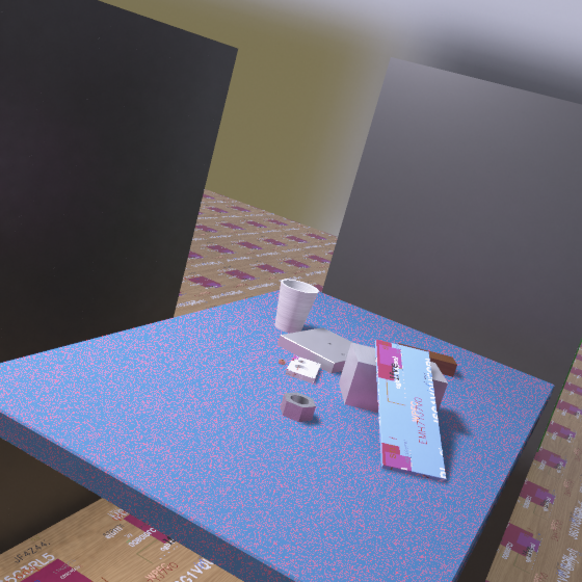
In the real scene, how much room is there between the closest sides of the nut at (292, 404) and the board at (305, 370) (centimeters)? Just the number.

9.9

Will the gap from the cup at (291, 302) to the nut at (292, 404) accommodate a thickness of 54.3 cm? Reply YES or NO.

NO

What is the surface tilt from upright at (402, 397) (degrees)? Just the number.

68

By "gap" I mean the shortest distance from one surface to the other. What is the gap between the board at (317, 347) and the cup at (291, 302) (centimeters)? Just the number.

2.1

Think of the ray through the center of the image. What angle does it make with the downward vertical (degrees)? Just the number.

75

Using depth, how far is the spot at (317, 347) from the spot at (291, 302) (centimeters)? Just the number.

10.5

